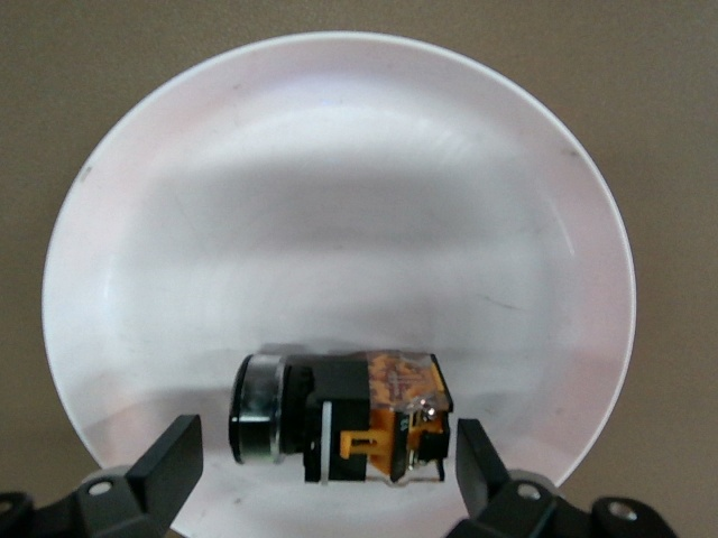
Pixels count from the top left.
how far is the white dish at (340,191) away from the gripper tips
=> Looks like 3.5in.
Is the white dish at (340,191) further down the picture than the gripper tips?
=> No.
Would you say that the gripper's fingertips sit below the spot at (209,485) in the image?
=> No.
